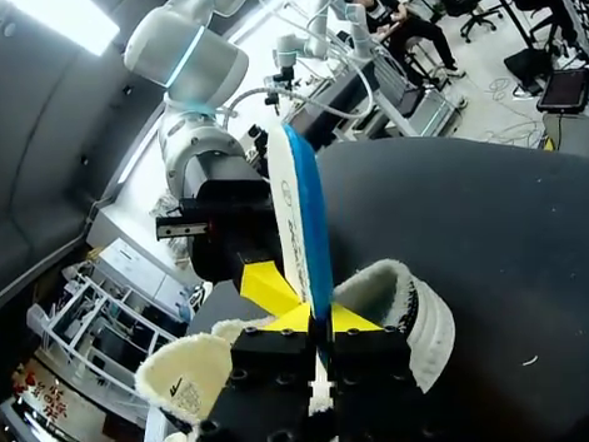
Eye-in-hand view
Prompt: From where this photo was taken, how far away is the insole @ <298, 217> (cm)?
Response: 10.5 centimetres

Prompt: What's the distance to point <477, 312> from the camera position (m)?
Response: 0.119 metres

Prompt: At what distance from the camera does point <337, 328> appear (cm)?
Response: 8.9 centimetres

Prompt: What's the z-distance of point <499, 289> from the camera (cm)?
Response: 11.3 centimetres

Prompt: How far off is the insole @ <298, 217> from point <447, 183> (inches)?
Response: 6.6 inches

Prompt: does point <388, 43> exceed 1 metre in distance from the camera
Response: yes

